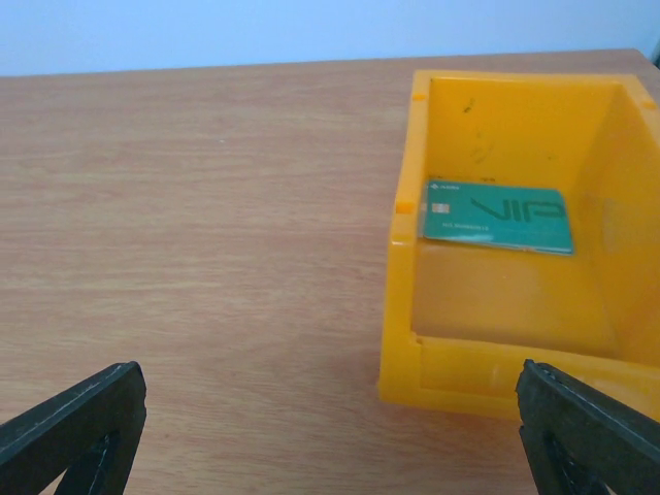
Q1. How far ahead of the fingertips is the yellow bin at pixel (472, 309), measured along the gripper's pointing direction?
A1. 10.9 cm

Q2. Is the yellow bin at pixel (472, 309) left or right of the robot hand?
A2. right

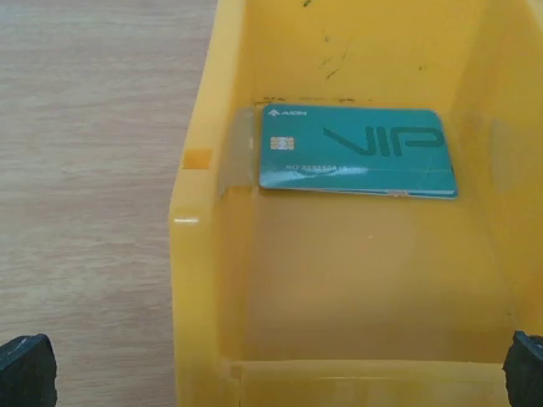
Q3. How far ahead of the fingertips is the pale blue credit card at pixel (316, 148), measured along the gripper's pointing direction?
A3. 14.3 cm

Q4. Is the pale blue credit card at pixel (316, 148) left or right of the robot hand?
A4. right

